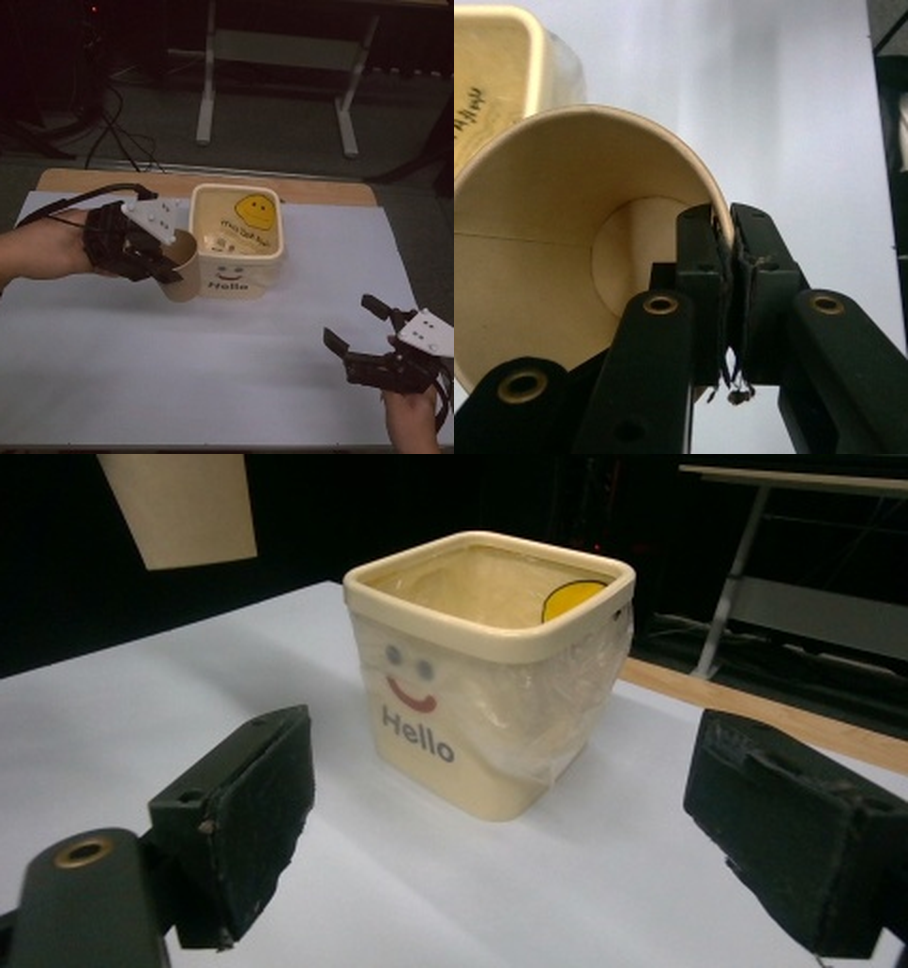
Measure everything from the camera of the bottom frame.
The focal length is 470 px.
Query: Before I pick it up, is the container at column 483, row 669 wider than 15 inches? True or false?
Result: False
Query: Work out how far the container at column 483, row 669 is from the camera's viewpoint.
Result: It's roughly 10.0 inches from the lens.
